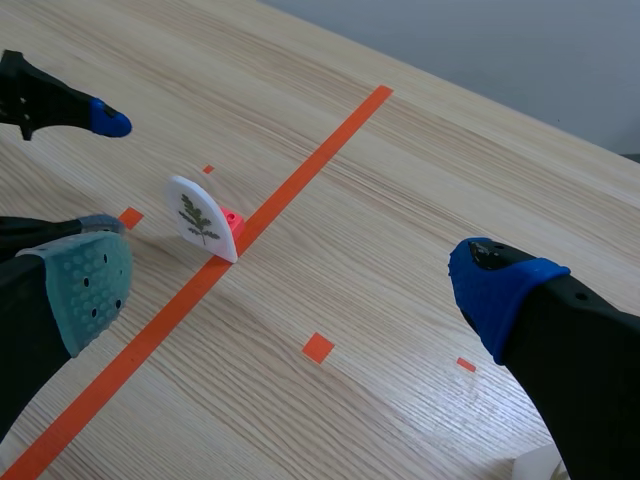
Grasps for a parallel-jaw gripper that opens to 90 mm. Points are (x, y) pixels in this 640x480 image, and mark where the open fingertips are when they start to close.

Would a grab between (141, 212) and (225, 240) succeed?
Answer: No

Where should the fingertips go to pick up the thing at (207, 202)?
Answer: [[158, 192], [236, 223]]

